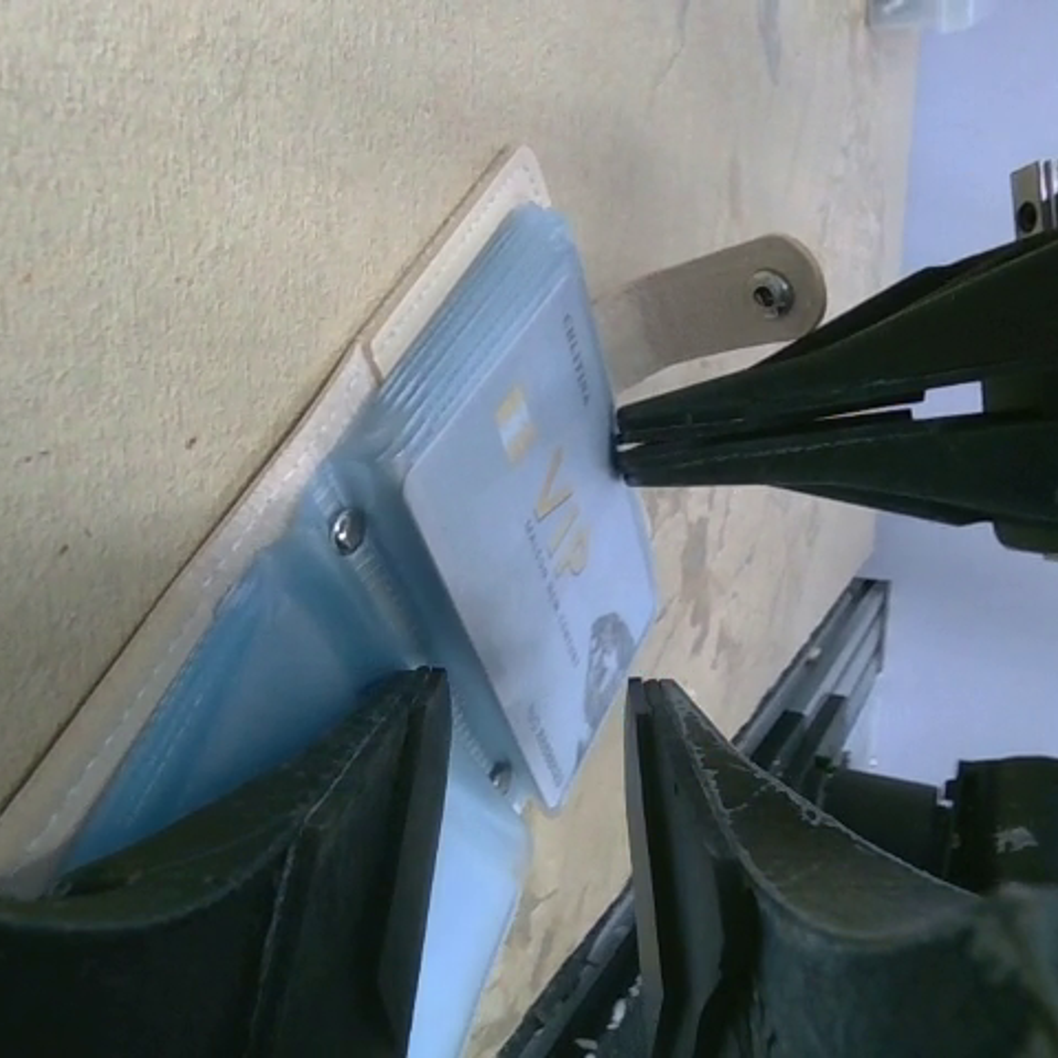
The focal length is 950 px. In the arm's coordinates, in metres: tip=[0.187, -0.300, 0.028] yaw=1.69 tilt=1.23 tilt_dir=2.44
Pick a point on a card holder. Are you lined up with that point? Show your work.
Card holder: pixel (252, 640)
Where the gripper would land if it went straight down: (480, 682)
Gap right in the picture ≈ -0.042 m
Gap up in the picture ≈ 0.015 m
Picture right, in the arm's axes = (cos(yaw), sin(yaw)) = (cos(1.69), sin(1.69)) = (-0.119, 0.993)
Picture up, in the arm's axes = (-sin(yaw), cos(yaw)) = (-0.993, -0.119)
Move = gap right · picture right + gap up · picture up = -0.042 · (-0.119, 0.993) + 0.015 · (-0.993, -0.119) = (-0.010, -0.043) m
New position = tip + move = (0.187, -0.300) + (-0.010, -0.043) = (0.177, -0.343) m
Distance to move = √((-0.010)² + (-0.043)²) = 0.044 m
Lined up (within 0.02 m)? 0.044 ≥ 0.02, so no
